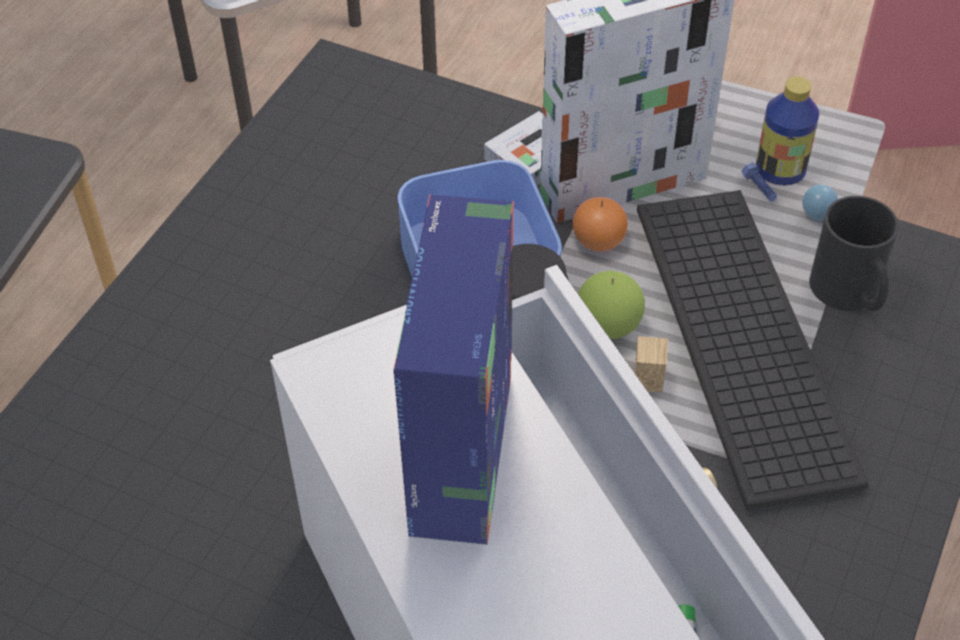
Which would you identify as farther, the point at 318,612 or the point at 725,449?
the point at 725,449

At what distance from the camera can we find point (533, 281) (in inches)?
58.64

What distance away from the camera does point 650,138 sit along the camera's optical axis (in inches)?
66.22

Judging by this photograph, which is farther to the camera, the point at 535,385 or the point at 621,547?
the point at 535,385

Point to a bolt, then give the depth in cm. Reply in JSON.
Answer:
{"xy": [758, 180], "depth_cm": 175.6}

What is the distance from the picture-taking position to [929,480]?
1.49 metres

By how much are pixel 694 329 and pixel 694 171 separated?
0.25 metres

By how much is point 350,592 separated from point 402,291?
1.522 feet

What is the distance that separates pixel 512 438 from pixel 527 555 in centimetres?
11.1

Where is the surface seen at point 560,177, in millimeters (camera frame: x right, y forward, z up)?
(94, 1672, 166)

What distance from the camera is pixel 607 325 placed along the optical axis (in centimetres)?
157.2

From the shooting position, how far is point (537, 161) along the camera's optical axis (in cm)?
176.1

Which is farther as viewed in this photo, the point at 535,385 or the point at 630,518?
the point at 535,385

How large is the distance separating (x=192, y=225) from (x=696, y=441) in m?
0.66

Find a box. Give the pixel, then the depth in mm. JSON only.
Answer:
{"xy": [629, 97], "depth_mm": 1617}

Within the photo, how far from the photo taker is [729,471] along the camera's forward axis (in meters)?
1.50

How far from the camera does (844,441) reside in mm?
1506

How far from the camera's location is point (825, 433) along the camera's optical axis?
1.51 metres

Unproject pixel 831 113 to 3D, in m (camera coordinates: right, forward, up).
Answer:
(0.453, 1.852, 0.266)
